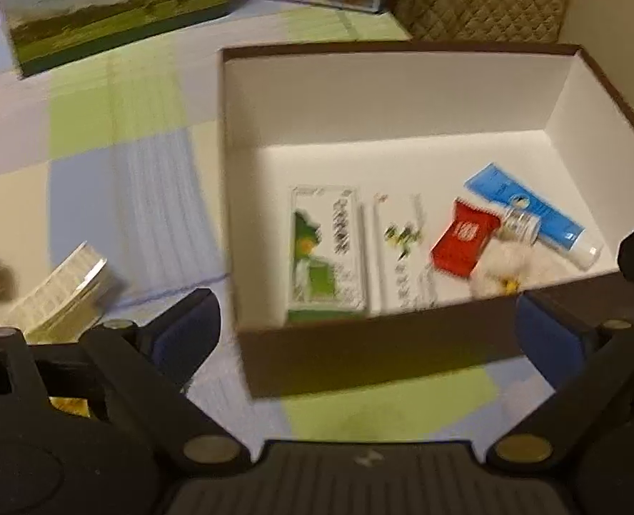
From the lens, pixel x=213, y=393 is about 37.2 cm away.
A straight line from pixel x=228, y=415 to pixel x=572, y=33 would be 96.5 cm long.
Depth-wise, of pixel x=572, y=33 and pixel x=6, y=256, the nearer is pixel x=6, y=256.
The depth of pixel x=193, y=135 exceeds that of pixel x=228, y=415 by 14.4 cm.
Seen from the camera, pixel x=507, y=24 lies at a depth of 85.9 cm.
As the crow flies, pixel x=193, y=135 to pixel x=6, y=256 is 21.9 cm.
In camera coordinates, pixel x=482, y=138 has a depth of 52.6 cm.
